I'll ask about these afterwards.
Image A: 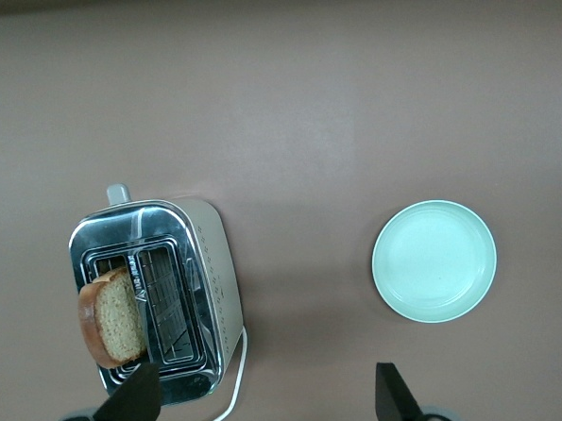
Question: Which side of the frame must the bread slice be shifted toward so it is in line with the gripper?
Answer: right

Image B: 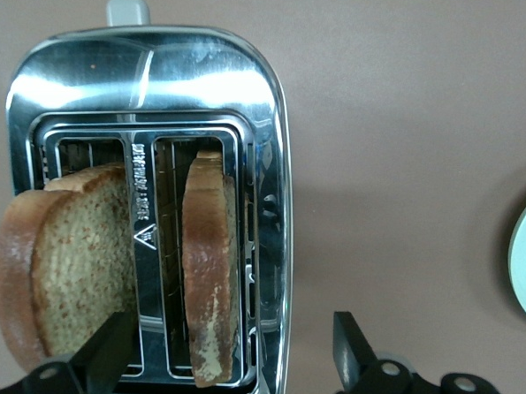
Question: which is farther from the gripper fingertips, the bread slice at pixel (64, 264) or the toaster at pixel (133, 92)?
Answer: toaster

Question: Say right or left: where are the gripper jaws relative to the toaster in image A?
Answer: right

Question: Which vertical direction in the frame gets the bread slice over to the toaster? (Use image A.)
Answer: up

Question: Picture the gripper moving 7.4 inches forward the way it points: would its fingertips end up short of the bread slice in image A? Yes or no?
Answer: yes

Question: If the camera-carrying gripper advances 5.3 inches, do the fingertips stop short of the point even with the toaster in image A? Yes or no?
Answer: yes

